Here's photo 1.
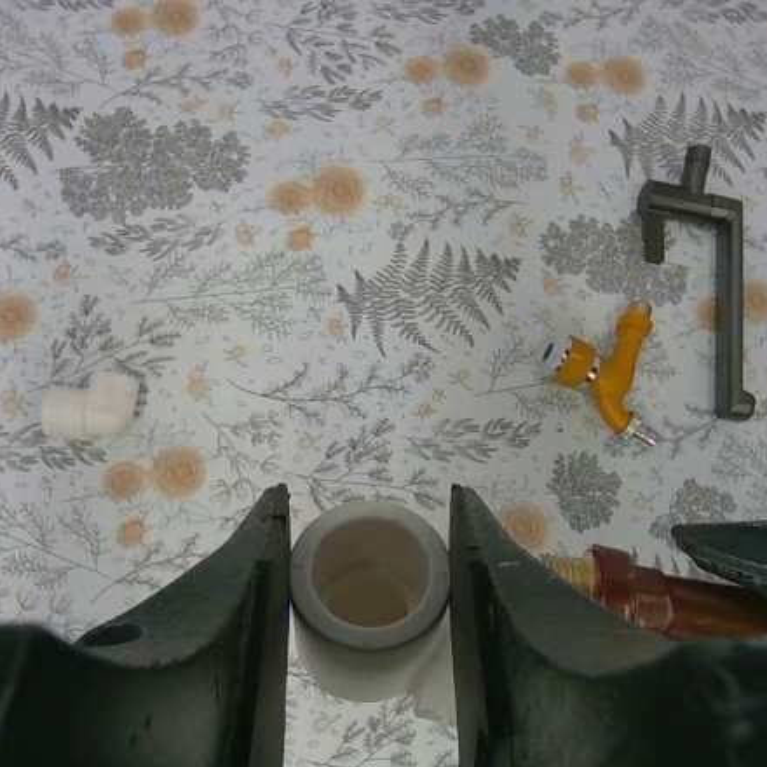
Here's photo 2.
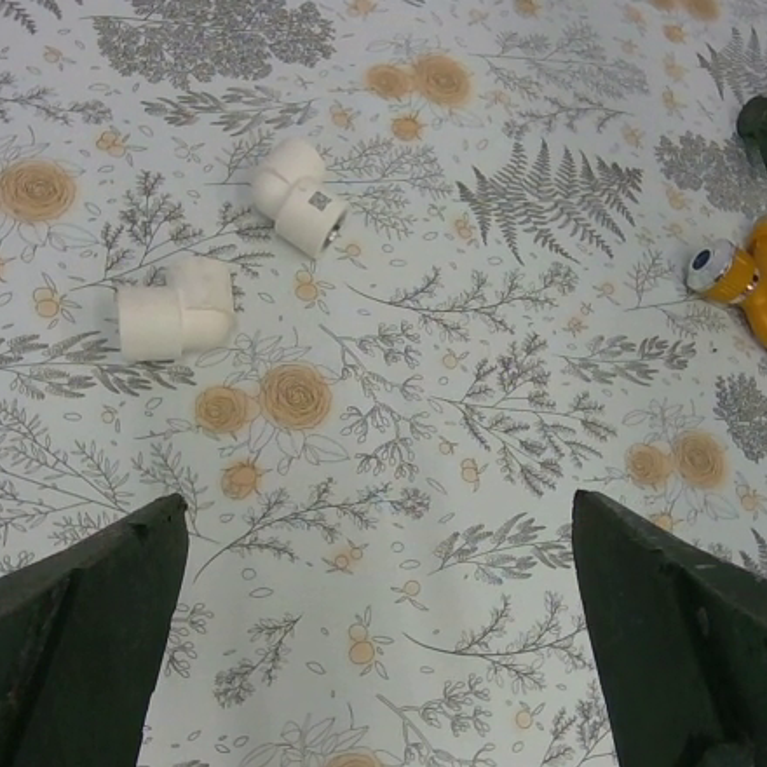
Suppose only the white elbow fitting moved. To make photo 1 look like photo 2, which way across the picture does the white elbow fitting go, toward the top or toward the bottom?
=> toward the top
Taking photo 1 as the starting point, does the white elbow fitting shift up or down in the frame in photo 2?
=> up
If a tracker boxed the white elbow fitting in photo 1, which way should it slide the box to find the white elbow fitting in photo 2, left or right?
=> right
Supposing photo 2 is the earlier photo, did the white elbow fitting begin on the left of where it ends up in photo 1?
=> no
